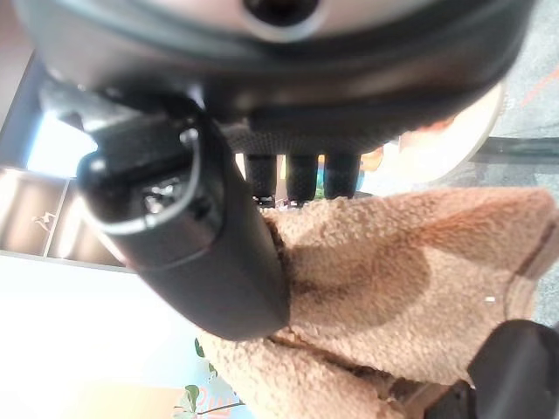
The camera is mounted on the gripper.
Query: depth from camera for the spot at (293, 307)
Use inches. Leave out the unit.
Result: 3.8
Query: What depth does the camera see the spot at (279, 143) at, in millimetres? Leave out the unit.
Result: 74
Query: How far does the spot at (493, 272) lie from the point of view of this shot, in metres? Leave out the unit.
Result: 0.090
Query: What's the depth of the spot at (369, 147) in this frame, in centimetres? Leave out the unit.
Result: 7.8
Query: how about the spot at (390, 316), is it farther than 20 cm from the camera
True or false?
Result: false
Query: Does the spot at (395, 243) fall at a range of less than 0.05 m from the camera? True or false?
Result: false
